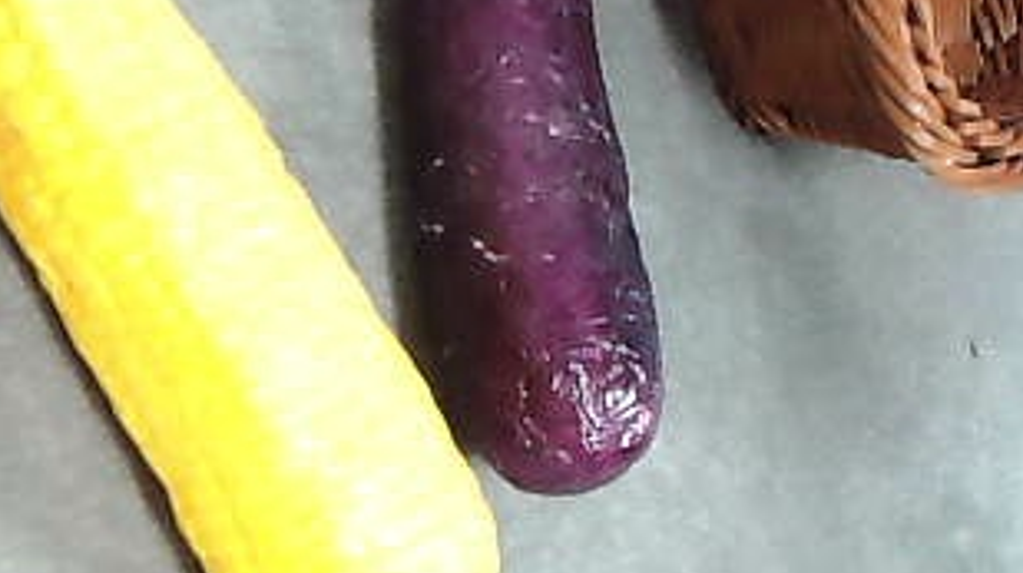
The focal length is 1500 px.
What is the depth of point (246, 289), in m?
0.212
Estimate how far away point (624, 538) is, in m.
0.321
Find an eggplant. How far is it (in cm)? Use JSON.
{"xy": [531, 263], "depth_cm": 26.5}
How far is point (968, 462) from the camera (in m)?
0.431
